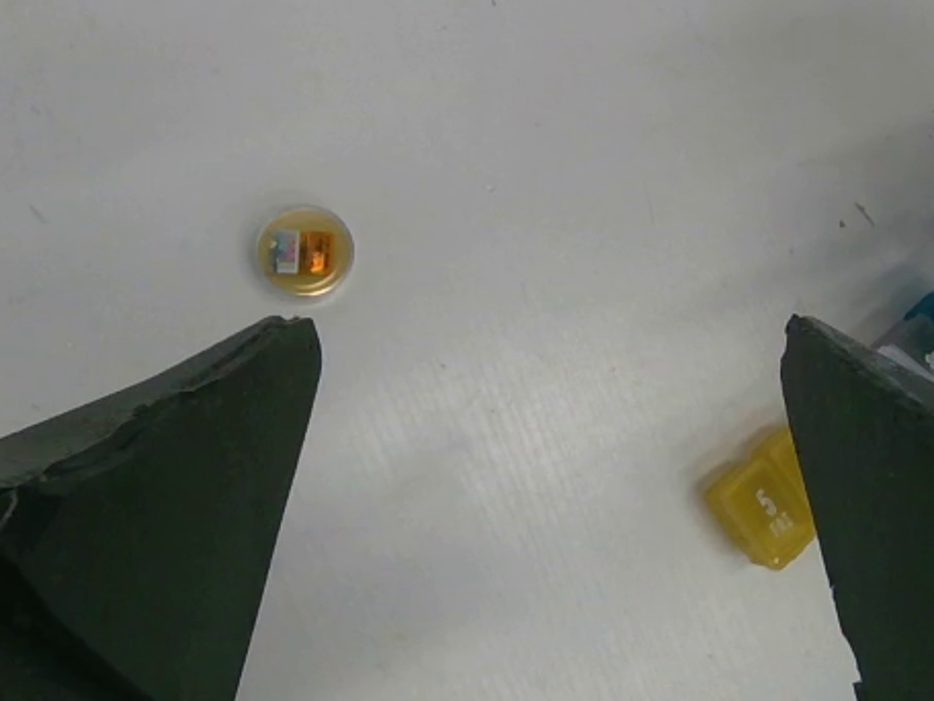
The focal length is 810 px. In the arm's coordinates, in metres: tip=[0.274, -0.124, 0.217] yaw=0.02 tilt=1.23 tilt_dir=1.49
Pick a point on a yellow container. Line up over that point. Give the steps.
Yellow container: at (758, 505)
Spot straight below the gripper: (417, 432)
Error right in the image ≈ 0.142 m
Error up in the image ≈ -0.027 m
Image right, in the arm's axes = (cos(yaw), sin(yaw)) = (cos(0.02), sin(0.02)) = (1.000, 0.020)
Image up, in the arm's axes = (-sin(yaw), cos(yaw)) = (-0.020, 1.000)
Move = error right · image right + error up · image up = 0.142 · (1.000, 0.020) + (-0.027) · (-0.020, 1.000) = (0.143, -0.024) m
Goal = tip + move = (0.274, -0.124) + (0.143, -0.024) = (0.417, -0.148) m
Length of the move = √(0.143² + (-0.024)²) = 0.145 m
Lined up before the move (within 0.02 m)? 0.145 ≥ 0.02, so no
